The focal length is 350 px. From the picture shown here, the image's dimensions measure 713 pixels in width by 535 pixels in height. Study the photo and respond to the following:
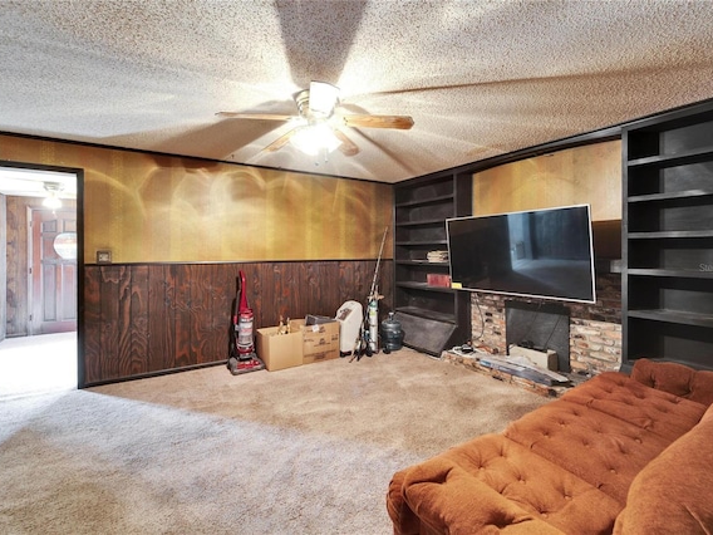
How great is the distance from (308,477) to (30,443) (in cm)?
193

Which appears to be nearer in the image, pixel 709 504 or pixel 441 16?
pixel 709 504

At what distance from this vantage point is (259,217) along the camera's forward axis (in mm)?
4197

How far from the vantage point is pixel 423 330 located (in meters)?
4.64

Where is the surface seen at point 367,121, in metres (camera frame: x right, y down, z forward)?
(0.06, -0.93, 2.23)

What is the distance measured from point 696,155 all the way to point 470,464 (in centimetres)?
279

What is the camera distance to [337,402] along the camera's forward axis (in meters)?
2.96

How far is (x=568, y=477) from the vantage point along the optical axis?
4.42 ft

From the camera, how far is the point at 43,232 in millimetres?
5561

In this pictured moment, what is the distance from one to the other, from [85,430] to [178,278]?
1.65 m

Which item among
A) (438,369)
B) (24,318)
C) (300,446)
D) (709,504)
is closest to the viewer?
(709,504)

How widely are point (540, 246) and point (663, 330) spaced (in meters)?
1.13

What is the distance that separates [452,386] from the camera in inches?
131

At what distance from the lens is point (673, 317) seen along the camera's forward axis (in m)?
2.69

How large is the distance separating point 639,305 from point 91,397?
4.73m

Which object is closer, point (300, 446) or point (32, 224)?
point (300, 446)

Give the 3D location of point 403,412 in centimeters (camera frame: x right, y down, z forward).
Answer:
(37, 114, 278)

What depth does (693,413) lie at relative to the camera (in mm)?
1852

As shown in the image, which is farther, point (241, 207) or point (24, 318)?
point (24, 318)

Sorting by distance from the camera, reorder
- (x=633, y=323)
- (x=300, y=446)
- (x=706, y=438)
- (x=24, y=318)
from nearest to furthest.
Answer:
(x=706, y=438), (x=300, y=446), (x=633, y=323), (x=24, y=318)

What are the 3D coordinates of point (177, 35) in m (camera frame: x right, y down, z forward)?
(-0.86, -1.11, 1.65)

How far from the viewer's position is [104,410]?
9.12 ft

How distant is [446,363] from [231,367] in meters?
2.38
